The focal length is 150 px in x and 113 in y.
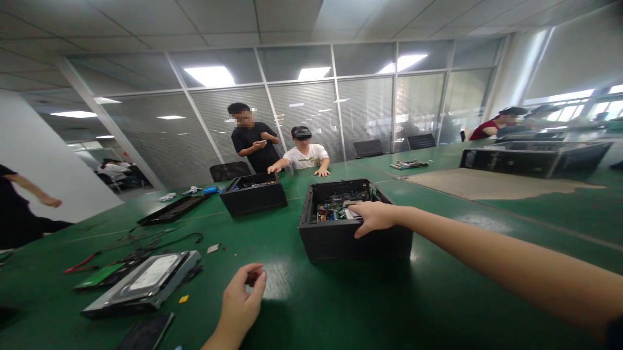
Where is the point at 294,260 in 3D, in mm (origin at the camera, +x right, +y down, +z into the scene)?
(-58, 319, 452)

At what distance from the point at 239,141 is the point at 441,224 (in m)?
1.892

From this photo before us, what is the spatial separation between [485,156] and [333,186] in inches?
42.09

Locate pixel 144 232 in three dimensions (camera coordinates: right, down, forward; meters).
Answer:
(-0.818, 0.337, 0.732)

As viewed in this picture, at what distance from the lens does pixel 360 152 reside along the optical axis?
2426mm

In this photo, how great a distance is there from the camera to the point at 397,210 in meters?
0.303

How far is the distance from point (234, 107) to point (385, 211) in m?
1.761

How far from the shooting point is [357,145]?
244.6 centimetres

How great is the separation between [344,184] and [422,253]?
1.331ft

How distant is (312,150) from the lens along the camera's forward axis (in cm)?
167.0

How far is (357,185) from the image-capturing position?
2.267 ft

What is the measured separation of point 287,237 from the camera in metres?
0.570

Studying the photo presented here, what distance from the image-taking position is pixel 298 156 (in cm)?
165.6

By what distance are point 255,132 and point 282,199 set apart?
1338 mm

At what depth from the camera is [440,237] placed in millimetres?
255

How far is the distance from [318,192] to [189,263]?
543mm

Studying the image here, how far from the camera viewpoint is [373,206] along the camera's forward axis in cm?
34.4

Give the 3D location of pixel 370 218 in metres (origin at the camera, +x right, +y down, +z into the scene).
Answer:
(0.123, 0.109, 0.329)
